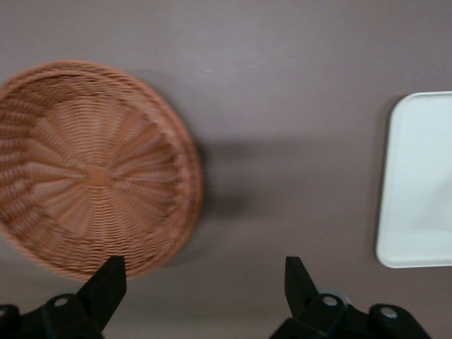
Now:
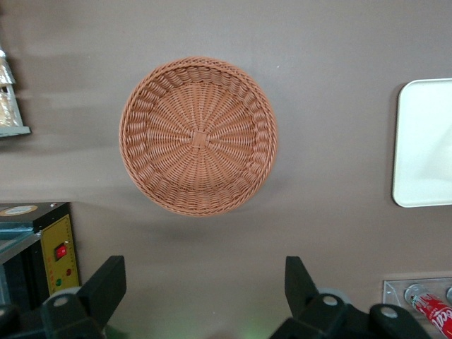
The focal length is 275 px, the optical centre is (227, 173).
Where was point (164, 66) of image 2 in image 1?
[21, 75]
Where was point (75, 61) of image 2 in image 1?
out of view
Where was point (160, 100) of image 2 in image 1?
[40, 121]
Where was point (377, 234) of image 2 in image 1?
[353, 297]
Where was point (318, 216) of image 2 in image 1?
[272, 274]
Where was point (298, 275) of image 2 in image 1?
on the gripper
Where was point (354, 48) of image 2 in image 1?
[325, 43]
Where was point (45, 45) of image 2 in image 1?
out of view
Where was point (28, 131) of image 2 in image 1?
out of view
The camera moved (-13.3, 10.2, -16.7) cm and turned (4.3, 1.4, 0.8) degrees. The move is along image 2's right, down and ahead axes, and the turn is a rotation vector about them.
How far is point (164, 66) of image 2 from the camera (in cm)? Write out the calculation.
In image 1: (21, 75)
Lens distortion: small
Without the rotation = (21, 75) rotated by (-4.3, -1.4, -0.8) degrees = (14, 99)
Parallax in x = 14 - 164 = -150 px
Pixels from centre = 14 - 227 = -213 px
Depth = (focal length * move right - pixels from centre * move ahead) / parallax = (275 * (-13.3) - (-213) * (-16.7)) / (-150) = (-3657.5 - 3557.1) / (-150) = -7214.6 / (-150) = 48.1 cm
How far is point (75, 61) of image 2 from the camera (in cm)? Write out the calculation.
In image 1: out of view, so can't triangulate
Depth by eye ≈ 52.4 cm
